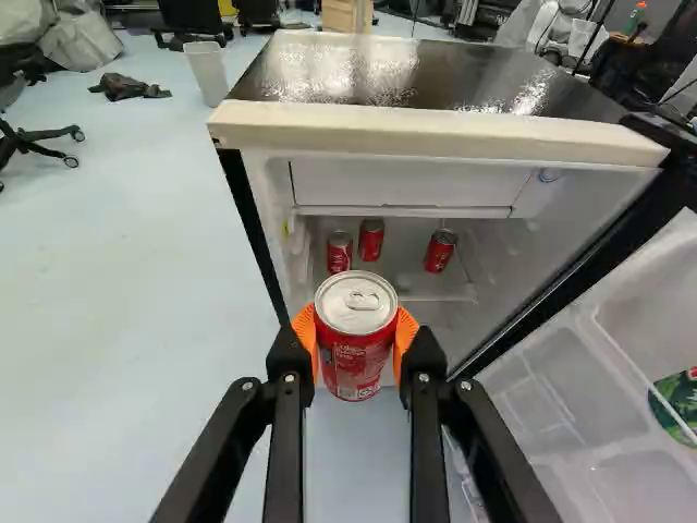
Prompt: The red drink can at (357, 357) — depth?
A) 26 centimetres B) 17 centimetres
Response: B

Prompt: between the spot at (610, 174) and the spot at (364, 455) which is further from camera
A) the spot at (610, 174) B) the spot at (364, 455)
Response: B

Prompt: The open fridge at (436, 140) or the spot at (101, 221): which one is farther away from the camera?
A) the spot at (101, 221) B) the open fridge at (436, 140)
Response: A

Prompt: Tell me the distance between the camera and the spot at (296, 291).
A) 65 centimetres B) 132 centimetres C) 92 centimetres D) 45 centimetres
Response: D

